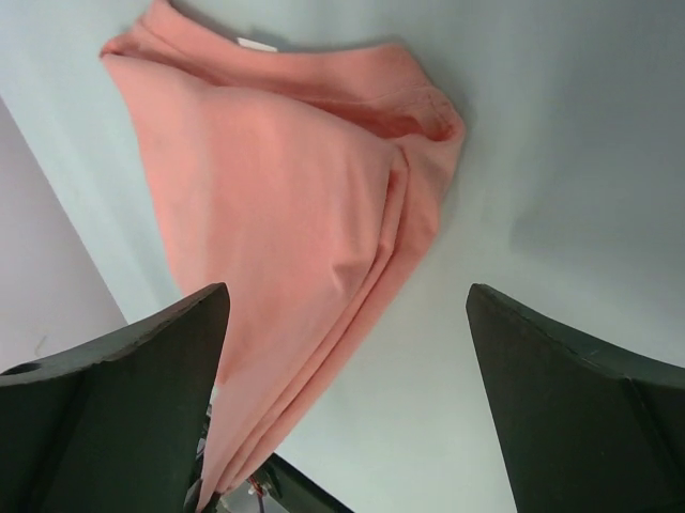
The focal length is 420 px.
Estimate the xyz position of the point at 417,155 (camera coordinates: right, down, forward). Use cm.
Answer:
(2.7, -4.0, 16.1)

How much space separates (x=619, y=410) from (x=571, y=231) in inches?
3.72

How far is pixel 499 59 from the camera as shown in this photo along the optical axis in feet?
0.442

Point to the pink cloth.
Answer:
(279, 182)

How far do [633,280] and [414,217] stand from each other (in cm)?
8.1

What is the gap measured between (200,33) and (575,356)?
0.221m

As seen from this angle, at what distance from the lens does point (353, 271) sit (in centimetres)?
19.9

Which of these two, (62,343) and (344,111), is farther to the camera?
(62,343)

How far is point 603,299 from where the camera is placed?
150mm

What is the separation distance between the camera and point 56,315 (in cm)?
70.0

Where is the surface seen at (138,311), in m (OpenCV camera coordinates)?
(-0.285, 0.073, 0.568)

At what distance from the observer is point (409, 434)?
0.900ft

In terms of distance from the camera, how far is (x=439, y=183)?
165mm

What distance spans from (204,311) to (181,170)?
174 mm

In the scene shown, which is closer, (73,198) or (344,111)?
(344,111)

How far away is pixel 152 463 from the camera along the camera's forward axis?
0.093 meters

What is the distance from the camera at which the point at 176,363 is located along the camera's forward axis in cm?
10.2

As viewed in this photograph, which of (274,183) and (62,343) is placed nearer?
(274,183)
